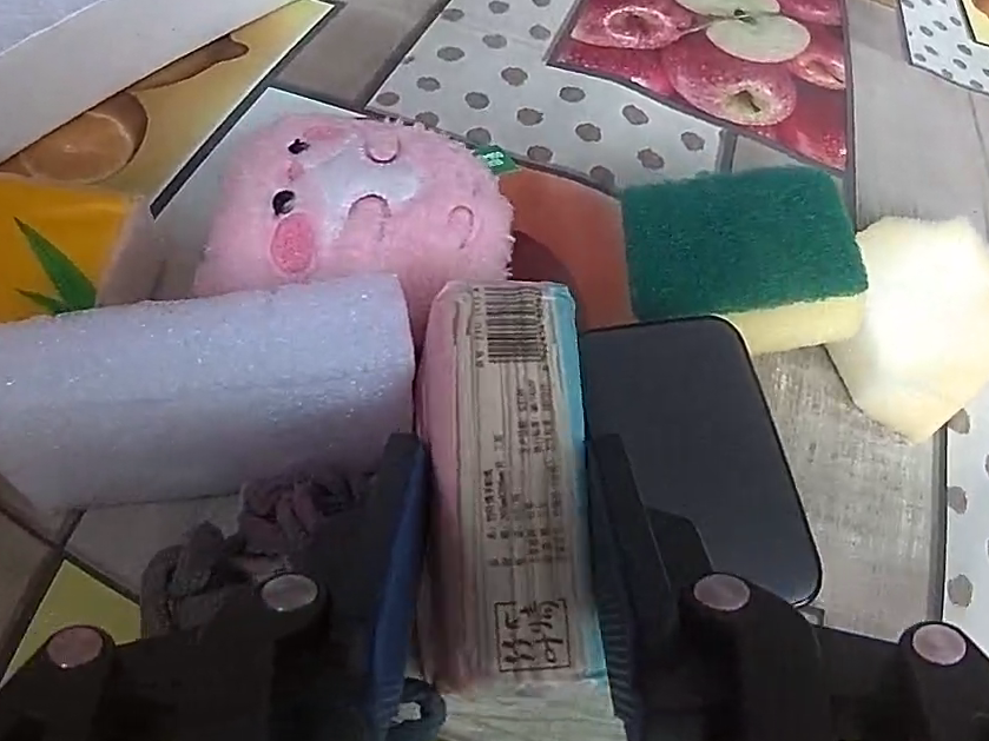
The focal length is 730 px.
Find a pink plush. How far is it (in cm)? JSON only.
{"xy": [355, 207], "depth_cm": 15.5}
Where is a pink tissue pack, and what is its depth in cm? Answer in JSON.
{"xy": [508, 484], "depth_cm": 11.0}
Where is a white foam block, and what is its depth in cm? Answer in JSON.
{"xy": [184, 396], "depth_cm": 11.5}
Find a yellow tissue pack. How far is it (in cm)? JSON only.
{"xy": [7, 266], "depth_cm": 14.3}
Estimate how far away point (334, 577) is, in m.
0.085
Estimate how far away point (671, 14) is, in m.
0.289
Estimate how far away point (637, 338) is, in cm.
14.8
